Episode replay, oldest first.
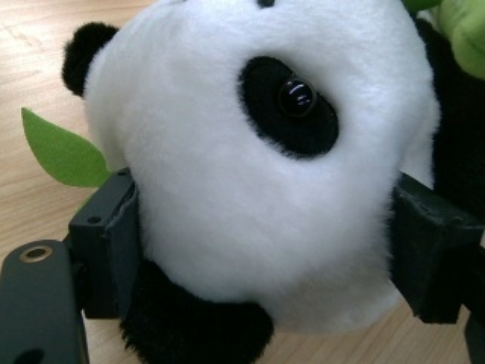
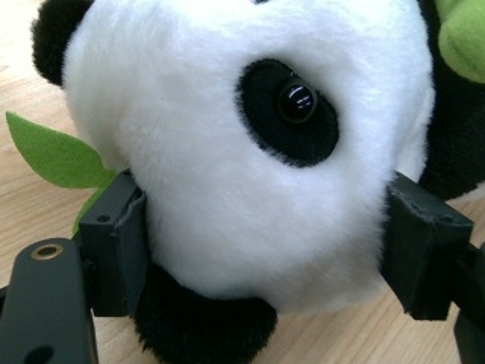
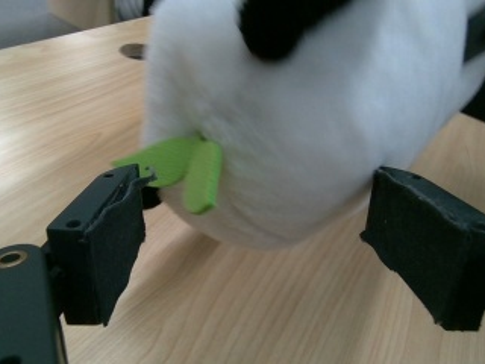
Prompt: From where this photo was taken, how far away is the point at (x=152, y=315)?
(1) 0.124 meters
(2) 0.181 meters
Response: 2

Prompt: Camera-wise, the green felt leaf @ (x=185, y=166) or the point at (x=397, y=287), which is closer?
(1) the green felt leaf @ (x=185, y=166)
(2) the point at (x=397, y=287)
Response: 1

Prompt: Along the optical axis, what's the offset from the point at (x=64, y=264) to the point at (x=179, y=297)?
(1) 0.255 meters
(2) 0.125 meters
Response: 2

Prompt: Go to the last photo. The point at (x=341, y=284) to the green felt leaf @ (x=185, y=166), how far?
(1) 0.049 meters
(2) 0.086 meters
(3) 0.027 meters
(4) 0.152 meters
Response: 4

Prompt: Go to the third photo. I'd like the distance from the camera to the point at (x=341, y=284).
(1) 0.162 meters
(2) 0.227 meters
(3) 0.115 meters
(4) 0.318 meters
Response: 2

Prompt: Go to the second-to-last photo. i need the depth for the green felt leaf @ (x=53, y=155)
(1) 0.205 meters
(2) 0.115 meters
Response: 2

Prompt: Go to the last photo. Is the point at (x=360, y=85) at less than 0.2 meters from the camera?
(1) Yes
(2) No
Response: 1

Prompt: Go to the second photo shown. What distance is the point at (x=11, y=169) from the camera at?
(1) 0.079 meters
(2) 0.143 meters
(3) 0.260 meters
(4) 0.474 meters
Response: 2

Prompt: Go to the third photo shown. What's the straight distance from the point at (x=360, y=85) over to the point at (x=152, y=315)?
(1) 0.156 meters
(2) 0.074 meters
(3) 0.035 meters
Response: 1

